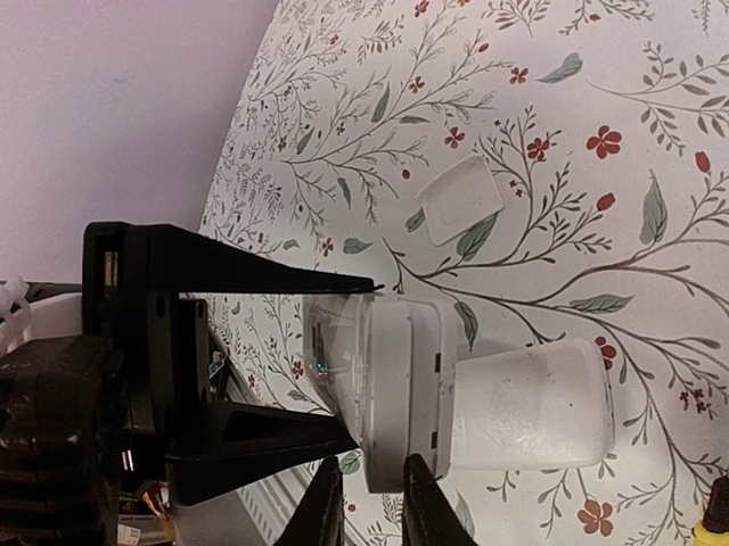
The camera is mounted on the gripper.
Prompt: Find which of the spot at pixel <433, 427> and the spot at pixel <196, 304> lies farther from the camera.
Response: spot at pixel <196, 304>

Prompt: In this picture, how far from the camera is the spot at pixel <476, 256> in millimetres? No need to be exact. Just the number.
Response: 199

Prompt: Which sits in front relative to the camera, the spot at pixel <690, 224> or the spot at pixel <252, 313>?
Response: spot at pixel <690, 224>

Prompt: what depth is the spot at pixel <318, 112> at
In millimetres, please. No need to be exact. Just the number.
Response: 351

Prompt: If you stretched a string from the spot at pixel <433, 427> straight to the spot at pixel <442, 284>, how long would it be in millimetres? No need to be exact. Just the number.
Response: 127

Prompt: how far the spot at pixel <252, 313> from the spot at pixel <196, 304>
In millimetres, please. No need to be exact. Just the number.
Response: 239

Prompt: Looking at this photo, what's the depth of the spot at pixel <442, 284> in millimetres? No need to be exact. Just the number.
Response: 213

